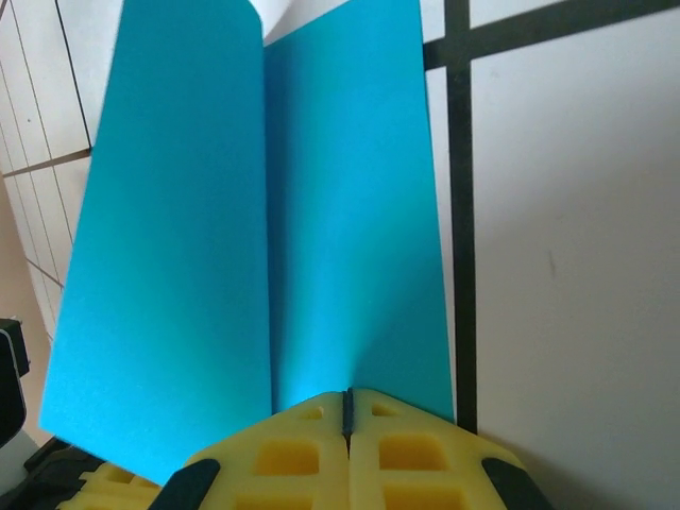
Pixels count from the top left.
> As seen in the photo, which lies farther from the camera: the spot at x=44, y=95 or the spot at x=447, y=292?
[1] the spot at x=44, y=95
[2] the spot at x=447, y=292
[1] the spot at x=44, y=95
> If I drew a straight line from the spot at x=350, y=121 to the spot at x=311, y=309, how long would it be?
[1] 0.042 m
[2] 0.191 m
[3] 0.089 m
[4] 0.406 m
[1] 0.042 m
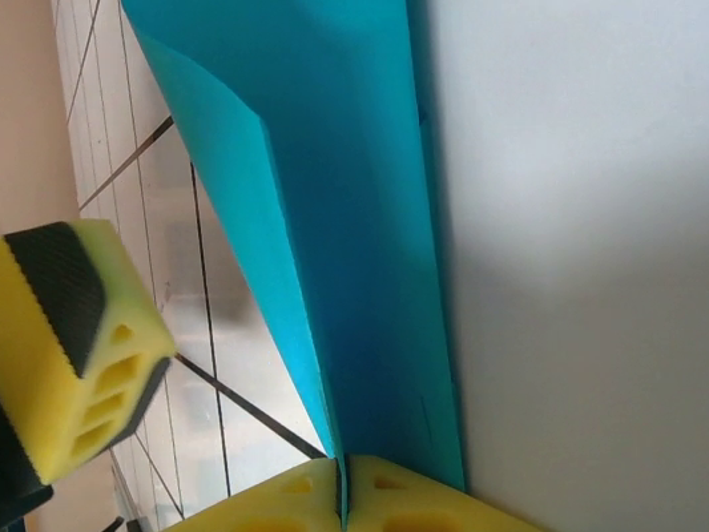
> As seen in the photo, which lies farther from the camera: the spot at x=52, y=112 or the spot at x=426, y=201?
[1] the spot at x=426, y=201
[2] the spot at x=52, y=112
[2] the spot at x=52, y=112
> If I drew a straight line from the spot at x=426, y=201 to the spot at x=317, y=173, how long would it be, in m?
0.019 m
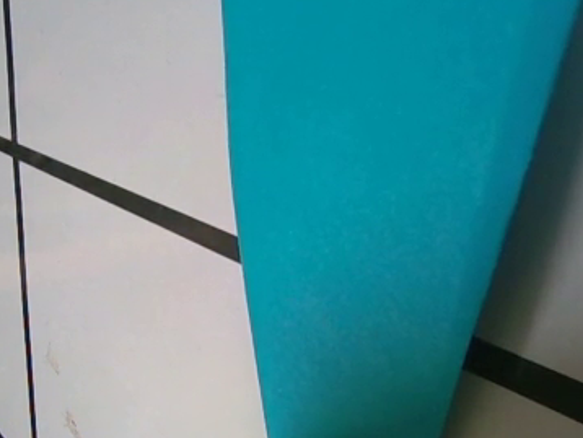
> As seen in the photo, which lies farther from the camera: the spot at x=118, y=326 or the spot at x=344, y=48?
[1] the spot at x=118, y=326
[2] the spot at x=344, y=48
[1] the spot at x=118, y=326
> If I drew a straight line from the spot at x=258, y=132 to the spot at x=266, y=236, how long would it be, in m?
0.013 m
